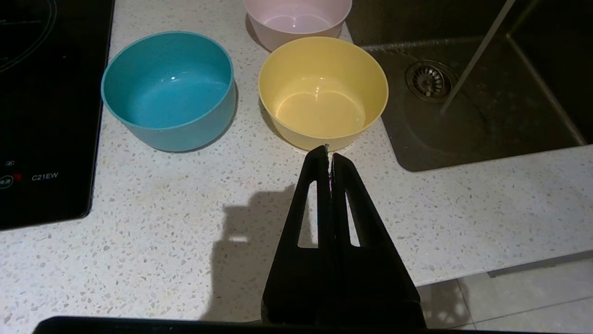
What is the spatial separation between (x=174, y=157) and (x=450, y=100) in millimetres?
317

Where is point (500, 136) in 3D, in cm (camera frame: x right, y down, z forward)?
(22.8, -4.0, 34.1)

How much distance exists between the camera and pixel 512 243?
279 mm

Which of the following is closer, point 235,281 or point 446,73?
point 235,281

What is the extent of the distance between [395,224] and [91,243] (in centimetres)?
27.3

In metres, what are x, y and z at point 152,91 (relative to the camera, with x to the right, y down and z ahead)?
(-0.156, -0.087, 0.326)

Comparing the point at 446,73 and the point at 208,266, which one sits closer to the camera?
the point at 208,266

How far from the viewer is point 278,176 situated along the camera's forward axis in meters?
0.30

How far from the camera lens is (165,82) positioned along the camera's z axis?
0.33 m

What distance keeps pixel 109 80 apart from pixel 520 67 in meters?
0.49

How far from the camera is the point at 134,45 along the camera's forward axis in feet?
0.96

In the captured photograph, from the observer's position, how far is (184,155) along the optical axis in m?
0.31

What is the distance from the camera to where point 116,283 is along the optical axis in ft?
0.82

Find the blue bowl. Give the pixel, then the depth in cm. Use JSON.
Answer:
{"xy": [169, 87], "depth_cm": 32.9}

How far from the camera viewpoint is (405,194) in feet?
0.98

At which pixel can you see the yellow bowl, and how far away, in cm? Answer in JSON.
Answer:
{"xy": [322, 92], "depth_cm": 34.0}

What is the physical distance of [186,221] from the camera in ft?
0.91

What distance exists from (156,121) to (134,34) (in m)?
0.14
